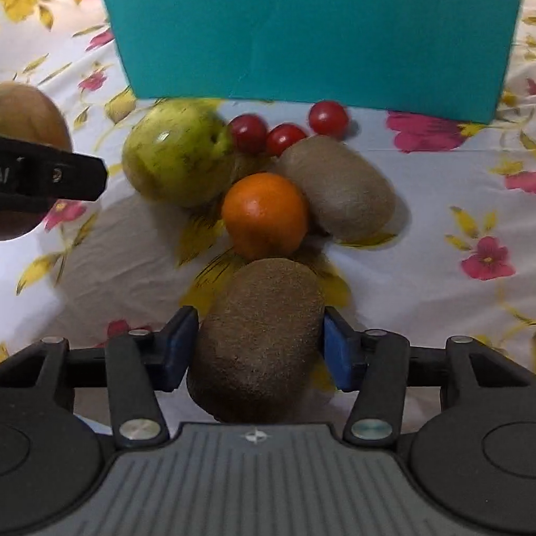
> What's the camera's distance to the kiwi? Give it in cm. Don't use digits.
Eleven centimetres
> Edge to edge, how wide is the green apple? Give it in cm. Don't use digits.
Six centimetres
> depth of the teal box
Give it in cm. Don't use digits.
Twenty-three centimetres
